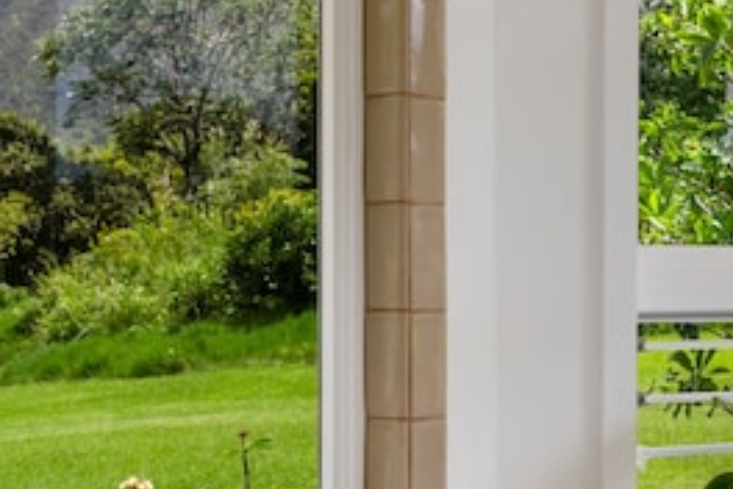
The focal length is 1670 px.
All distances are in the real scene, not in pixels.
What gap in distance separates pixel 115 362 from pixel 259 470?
0.30 metres

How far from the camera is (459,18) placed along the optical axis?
2738 mm

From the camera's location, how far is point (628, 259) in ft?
9.43

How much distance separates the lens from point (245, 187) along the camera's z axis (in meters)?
2.73

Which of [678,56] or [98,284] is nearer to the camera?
[98,284]

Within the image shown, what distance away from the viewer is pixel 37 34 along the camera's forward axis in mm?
2577

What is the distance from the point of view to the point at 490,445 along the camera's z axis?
9.06 feet

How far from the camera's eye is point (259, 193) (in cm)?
274

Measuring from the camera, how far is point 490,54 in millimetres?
2768

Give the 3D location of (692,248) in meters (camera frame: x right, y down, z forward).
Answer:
(0.59, 0.01, 3.01)

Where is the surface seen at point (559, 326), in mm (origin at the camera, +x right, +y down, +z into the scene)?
(327, 139, 2827)

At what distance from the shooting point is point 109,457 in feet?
8.56

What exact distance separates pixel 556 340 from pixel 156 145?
0.74 metres

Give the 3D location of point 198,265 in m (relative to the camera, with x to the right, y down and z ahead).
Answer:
(-0.26, 0.03, 2.69)

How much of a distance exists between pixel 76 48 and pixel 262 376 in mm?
590

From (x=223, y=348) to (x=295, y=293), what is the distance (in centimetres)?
15

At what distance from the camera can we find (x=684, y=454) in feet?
9.69

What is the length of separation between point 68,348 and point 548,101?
0.89 meters

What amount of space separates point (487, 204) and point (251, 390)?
488 mm
